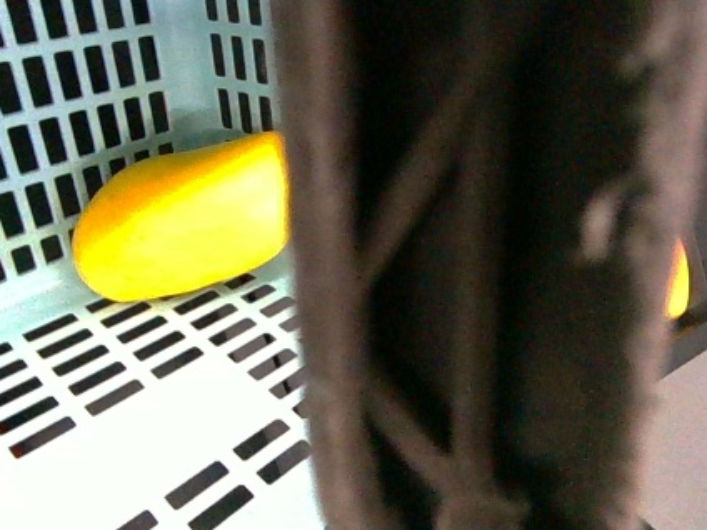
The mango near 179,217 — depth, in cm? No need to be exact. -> 27 centimeters
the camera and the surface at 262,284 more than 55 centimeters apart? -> no
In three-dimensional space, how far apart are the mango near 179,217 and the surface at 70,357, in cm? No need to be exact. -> 7 centimeters
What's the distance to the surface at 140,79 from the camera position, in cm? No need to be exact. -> 31 centimeters
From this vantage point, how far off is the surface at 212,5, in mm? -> 293 millimeters
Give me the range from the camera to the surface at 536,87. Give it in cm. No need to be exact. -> 6 centimeters
